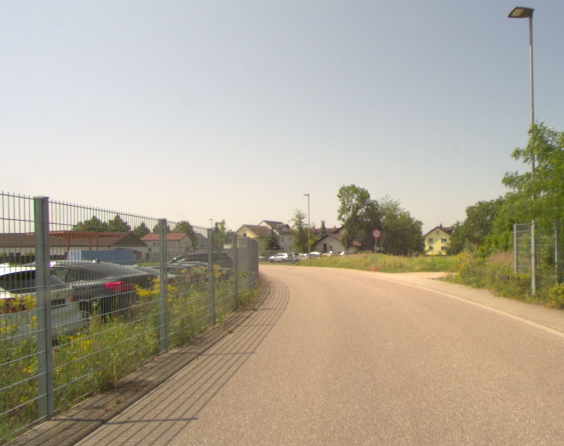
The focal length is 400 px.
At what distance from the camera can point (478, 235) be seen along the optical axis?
225ft

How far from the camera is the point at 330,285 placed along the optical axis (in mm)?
18848

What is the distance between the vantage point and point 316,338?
25.3ft

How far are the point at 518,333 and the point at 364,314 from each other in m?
4.14

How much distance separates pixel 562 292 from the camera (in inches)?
315

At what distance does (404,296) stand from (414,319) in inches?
173

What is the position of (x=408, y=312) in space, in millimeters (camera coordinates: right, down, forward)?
(3314, 2329, 9858)

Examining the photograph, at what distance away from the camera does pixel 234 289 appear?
37.9ft

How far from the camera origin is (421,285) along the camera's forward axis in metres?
16.2

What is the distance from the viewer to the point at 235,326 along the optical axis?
9527mm

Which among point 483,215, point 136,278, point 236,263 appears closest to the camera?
point 136,278

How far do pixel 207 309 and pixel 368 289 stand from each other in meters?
8.99

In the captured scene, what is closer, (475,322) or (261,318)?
(475,322)

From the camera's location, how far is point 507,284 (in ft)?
35.6

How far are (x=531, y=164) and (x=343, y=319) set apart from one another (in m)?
5.90

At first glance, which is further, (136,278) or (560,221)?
(560,221)

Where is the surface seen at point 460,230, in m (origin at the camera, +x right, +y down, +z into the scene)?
(34.49, 1.40, 71.84)

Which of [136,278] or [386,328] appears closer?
[136,278]

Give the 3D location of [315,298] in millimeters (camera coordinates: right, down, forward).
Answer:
(1284, 2696, 14281)

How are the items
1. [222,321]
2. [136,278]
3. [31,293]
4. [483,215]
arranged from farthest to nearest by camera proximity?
1. [483,215]
2. [222,321]
3. [136,278]
4. [31,293]

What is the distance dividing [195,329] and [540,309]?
7.76 metres

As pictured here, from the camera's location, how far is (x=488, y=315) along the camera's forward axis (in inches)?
335

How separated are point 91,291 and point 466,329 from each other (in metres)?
6.23
